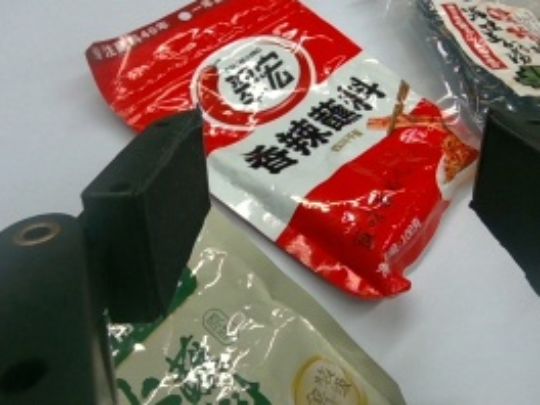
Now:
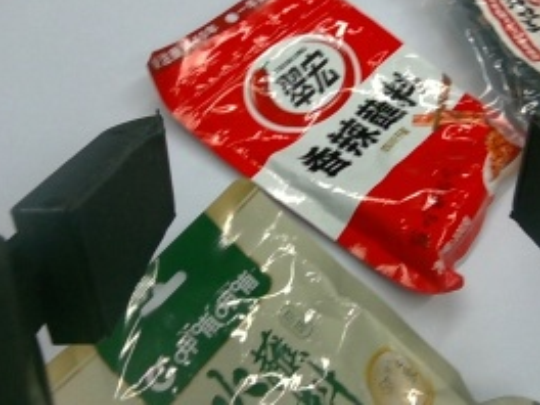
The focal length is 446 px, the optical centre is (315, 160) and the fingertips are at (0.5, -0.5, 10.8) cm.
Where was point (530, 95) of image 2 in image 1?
[488, 99]
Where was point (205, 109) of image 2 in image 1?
[147, 103]
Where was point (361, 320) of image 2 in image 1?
[293, 326]
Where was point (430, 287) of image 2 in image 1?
[373, 291]
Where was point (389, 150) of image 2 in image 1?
[339, 150]
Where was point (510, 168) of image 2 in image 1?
[466, 172]
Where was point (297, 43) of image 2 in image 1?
[252, 44]
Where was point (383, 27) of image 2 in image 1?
[343, 33]
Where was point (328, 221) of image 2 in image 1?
[267, 221]
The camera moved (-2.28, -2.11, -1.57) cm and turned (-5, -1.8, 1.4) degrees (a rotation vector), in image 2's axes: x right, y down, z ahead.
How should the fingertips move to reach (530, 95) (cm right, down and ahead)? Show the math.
Same point in image 1: (488, 99)
Lens distortion: small
Without the rotation = (488, 99) rotated by (5, 1.8, -1.4) degrees = (505, 53)
Shift in y = 53 - 95 = -42 px
Pixels from centre = 53 - 160 = -107 px
Depth = (focal length × move down - pixels from centre × move ahead) / shift = (446 × (-2.11) - (-107) × (-1.57)) / (-42) = (-941.06 - 167.99) / (-42) = -1109.05 / (-42) = 26.4 cm
Right of the camera ≈ 12.9 cm
Down from the camera ≈ -3.9 cm
From the fingertips = (right, down, depth) - fingertips = (12.9, -3.9, 26.4) - (0.5, -0.5, 10.8) = (12.4, -3.4, 15.6) cm
Between the fingers? no
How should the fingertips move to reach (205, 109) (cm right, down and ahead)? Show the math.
Same point in image 1: (147, 103)
Lens distortion: small
Without the rotation = (147, 103) rotated by (5, 1.8, -1.4) degrees = (159, 68)
Shift in x = 159 - 205 = -46 px
Pixels from centre = 159 - 315 = -156 px
Depth = (focal length × move right - pixels from centre × move ahead) / shift = (446 × (-2.28) - (-156) × (-1.57)) / (-46) = (-1016.88 - 244.92) / (-46) = -1261.8 / (-46) = 27.4 cm
Right of the camera = (x - centre x) × depth / focal length = (205 - 315) × 27.4 / 446 = -6.8 cm
Down from the camera = (y - centre y) × depth / focal length = (109 - 160) × 27.4 / 446 = -3.1 cm
From the fingertips = (right, down, depth) - fingertips = (-6.8, -3.1, 27.4) - (0.5, -0.5, 10.8) = (-7.3, -2.6, 16.6) cm
Between the fingers? no
